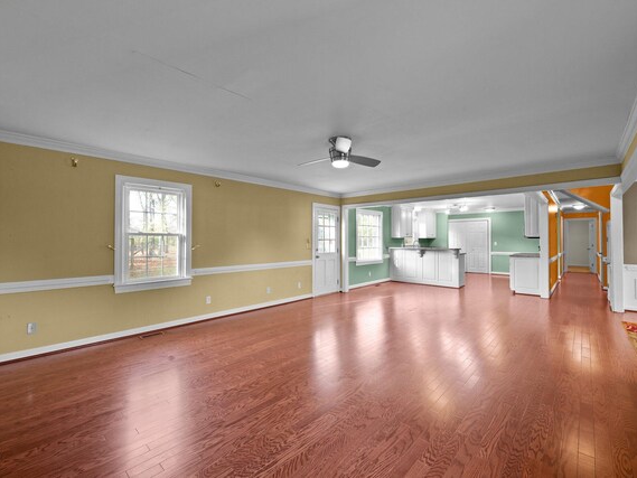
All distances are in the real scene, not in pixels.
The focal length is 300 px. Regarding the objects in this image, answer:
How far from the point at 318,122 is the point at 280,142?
761 millimetres

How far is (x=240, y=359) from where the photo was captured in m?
3.29

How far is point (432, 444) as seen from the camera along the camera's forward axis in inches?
74.9

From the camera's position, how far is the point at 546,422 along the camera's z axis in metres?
2.12

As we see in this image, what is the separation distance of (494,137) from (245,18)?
2904 mm

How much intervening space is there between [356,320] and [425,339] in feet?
4.04

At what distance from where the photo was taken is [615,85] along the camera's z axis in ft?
7.23

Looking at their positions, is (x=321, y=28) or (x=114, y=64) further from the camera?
(x=114, y=64)

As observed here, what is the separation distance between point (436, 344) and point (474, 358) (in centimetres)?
52

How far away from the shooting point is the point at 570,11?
58.8 inches

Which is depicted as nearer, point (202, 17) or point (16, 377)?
point (202, 17)

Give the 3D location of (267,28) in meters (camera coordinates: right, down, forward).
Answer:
(-0.28, -1.13, 1.62)

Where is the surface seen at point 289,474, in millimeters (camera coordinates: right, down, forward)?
(-161, 1304, 1676)

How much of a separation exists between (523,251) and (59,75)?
1181 centimetres

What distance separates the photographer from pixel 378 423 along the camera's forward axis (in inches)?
83.6

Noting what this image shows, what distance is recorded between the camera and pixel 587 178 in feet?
13.8

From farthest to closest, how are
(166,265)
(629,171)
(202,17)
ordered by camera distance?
(166,265) > (629,171) > (202,17)

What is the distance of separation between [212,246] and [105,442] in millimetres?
3238

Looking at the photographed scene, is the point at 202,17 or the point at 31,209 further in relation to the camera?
the point at 31,209

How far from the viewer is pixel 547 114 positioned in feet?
8.94

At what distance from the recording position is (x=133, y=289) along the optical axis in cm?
411

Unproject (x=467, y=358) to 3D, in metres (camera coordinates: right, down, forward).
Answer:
(1.60, 1.28, 3.23)

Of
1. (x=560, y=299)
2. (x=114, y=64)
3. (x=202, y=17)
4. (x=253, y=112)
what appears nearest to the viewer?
(x=202, y=17)
